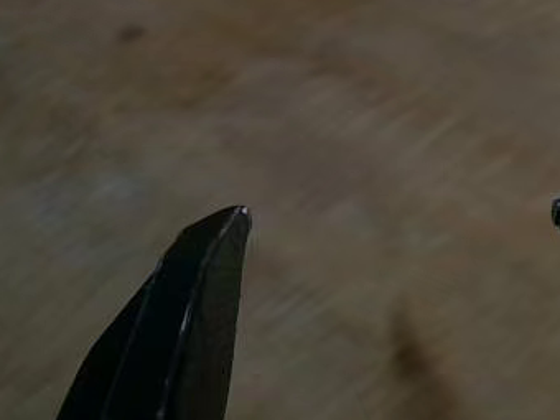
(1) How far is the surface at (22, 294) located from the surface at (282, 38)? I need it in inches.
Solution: 5.8in.
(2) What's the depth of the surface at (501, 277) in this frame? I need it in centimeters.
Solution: 17.6cm.
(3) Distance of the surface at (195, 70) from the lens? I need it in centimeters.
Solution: 25.2cm.
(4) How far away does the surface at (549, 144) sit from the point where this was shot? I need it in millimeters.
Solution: 224mm.
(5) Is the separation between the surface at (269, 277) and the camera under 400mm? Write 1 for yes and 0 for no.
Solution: 1
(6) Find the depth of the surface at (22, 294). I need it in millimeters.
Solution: 175mm.
